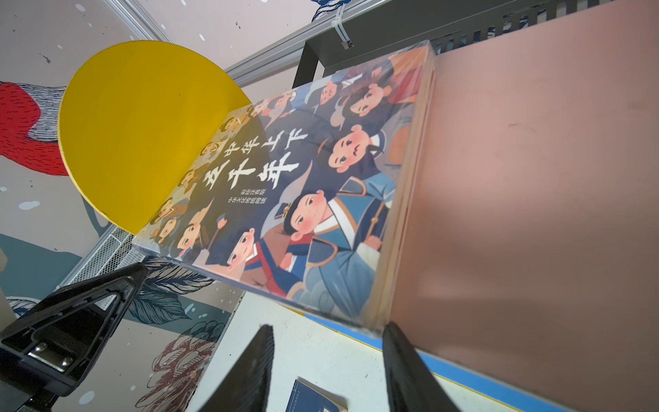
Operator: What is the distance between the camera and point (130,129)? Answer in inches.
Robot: 8.5 inches.
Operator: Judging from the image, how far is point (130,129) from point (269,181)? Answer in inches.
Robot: 6.6 inches.
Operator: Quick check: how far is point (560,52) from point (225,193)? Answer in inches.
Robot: 8.8 inches.
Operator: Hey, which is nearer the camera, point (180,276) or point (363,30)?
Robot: Point (363,30).
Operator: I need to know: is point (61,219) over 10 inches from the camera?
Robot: Yes.
